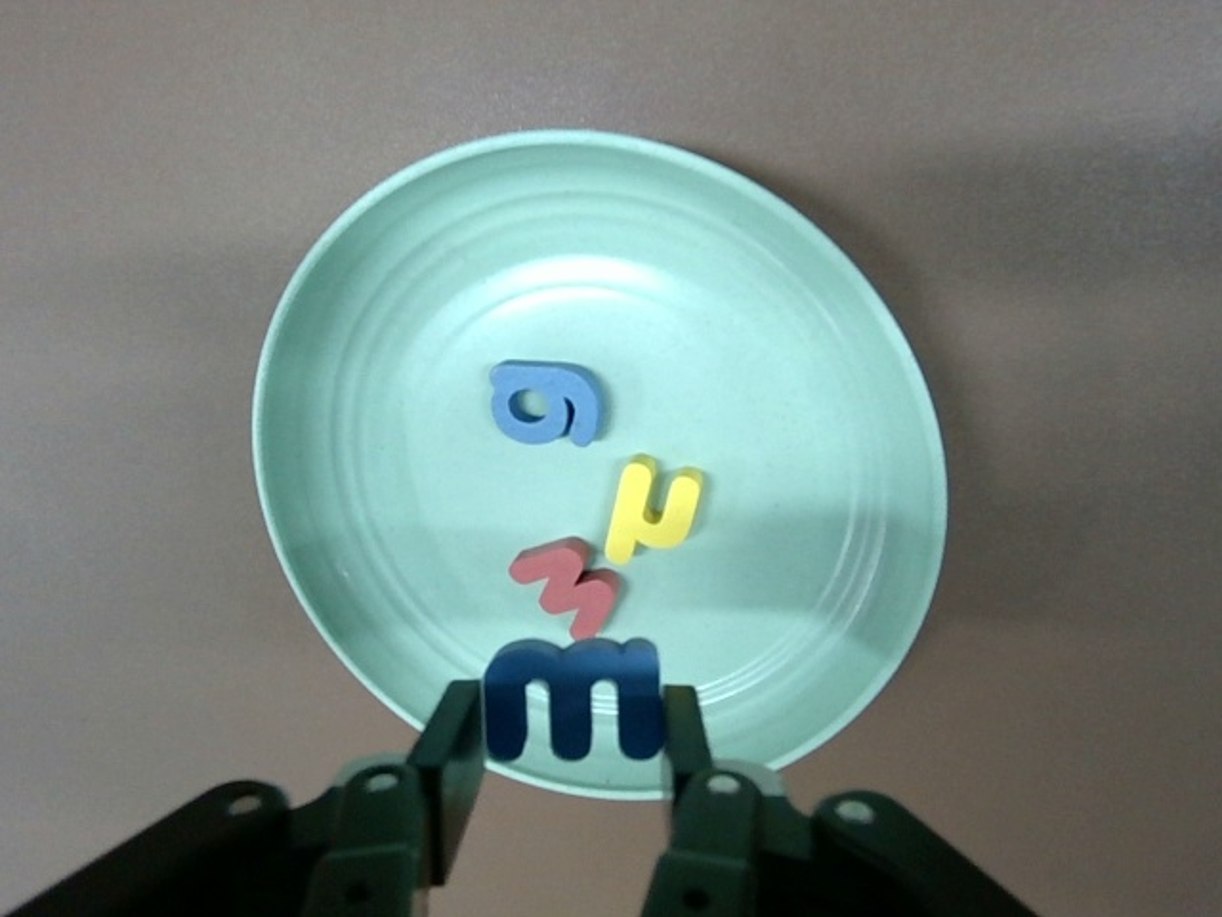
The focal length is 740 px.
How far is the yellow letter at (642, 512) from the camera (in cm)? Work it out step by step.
Real size ≈ 2.4 cm
Edges: (613, 505), (692, 525)
Apparent size = sqrt((692 - 613)^2 + (525 - 505)^2) = 81 px
Depth = focal length * real size / apparent size = 740 * 2.4 / 81 = 21.9 cm
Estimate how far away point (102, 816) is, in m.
0.350
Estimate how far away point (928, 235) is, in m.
0.187
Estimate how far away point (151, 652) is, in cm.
30.4
